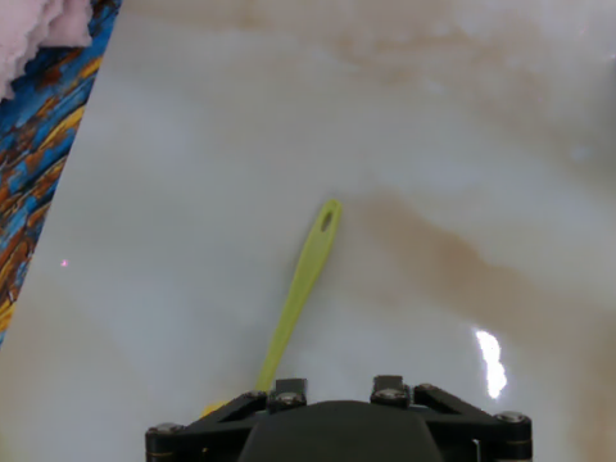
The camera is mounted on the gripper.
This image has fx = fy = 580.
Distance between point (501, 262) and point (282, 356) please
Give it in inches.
About 5.8 in.
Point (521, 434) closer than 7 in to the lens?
Yep.
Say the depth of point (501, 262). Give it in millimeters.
About 358 mm.
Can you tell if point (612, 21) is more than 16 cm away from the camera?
Yep.
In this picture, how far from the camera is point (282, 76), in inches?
About 14.1 in.
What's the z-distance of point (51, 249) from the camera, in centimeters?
About 35.4 cm.
